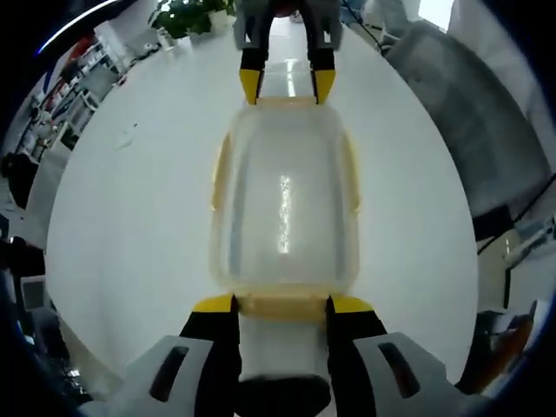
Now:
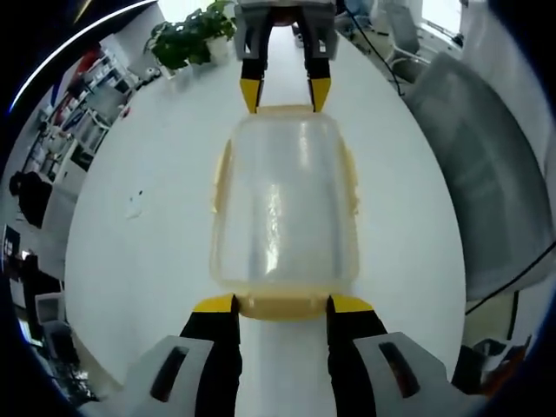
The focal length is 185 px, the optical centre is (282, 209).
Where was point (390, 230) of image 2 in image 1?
[379, 132]
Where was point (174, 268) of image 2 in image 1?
[159, 177]
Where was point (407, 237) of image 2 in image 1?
[397, 140]
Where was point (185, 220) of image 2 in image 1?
[178, 134]
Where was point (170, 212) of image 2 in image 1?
[164, 132]
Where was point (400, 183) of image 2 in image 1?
[383, 104]
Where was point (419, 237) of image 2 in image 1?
[408, 142]
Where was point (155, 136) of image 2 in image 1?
[154, 88]
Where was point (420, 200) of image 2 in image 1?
[404, 118]
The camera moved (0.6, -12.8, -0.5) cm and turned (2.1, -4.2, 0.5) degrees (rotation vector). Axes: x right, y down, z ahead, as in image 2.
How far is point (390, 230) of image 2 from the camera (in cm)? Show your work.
In image 1: (379, 132)
Lens distortion: too large to triangulate
Depth ≈ 21.3 cm
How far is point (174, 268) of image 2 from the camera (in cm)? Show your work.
In image 1: (159, 177)
Lens distortion: too large to triangulate
Depth ≈ 23.9 cm
